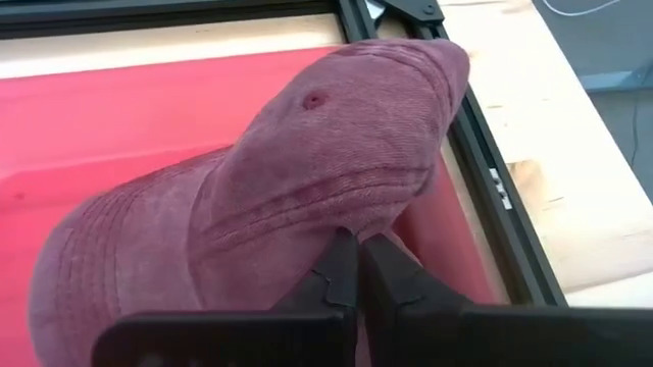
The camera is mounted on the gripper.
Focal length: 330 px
In this picture, how far from the camera is the point at 319,137 (millimeters)?
105 millimetres
From this vantage point, how far off is the point at 424,292 (millimeters)?
64 millimetres
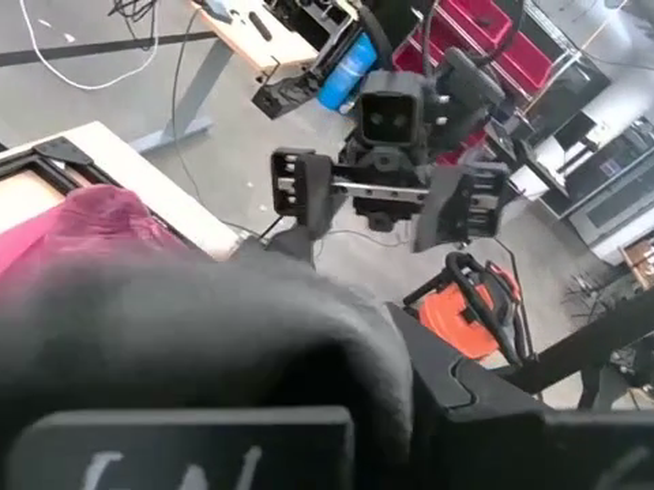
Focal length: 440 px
In this picture, how far from the camera is the point at 594,55 (millimeters)?
4343 millimetres
From this vantage point, how far off is the point at 330,78 (millimeters)?
4115 millimetres
